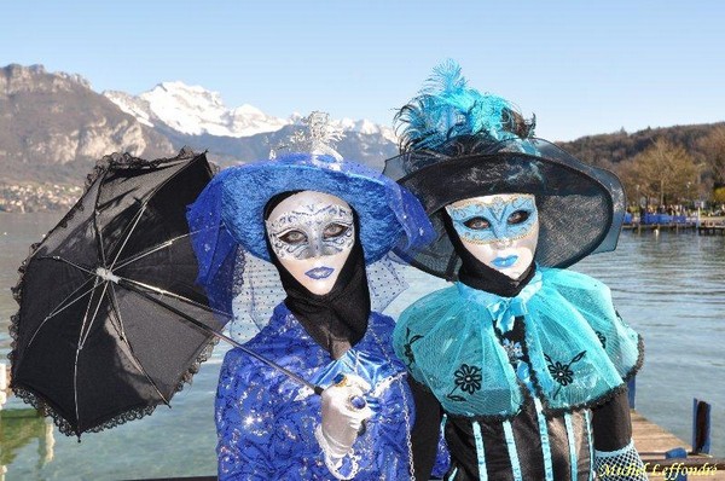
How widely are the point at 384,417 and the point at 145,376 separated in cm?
131

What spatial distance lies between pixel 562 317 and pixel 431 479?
93cm

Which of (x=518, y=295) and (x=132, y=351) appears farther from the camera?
(x=132, y=351)

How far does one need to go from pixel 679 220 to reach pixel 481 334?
65.7m

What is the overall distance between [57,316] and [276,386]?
1.28 meters

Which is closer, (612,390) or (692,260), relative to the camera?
(612,390)

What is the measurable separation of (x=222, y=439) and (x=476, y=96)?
4.85 feet

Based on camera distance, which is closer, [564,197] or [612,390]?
[612,390]

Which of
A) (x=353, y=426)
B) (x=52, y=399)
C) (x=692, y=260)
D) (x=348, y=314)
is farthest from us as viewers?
(x=692, y=260)

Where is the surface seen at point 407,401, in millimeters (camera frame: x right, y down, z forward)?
(157, 557, 2471)

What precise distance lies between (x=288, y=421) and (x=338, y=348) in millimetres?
292

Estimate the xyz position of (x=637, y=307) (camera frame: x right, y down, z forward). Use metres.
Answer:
(9.39, 2.29, 24.44)

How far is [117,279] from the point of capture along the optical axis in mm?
3070

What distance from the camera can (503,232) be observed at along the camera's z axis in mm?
2357

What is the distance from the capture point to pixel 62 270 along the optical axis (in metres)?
3.06

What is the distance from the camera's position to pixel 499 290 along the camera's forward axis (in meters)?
2.37

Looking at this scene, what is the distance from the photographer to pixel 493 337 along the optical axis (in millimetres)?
2293

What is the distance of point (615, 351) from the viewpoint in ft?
7.58

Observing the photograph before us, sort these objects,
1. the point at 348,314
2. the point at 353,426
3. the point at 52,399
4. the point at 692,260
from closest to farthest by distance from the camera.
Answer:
the point at 353,426
the point at 348,314
the point at 52,399
the point at 692,260

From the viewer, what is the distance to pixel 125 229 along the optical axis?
3.17 meters

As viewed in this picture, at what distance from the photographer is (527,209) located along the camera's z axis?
2420mm

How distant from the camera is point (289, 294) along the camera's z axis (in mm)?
2504

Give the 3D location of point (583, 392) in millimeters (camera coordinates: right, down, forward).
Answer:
(686, 472, 2225)
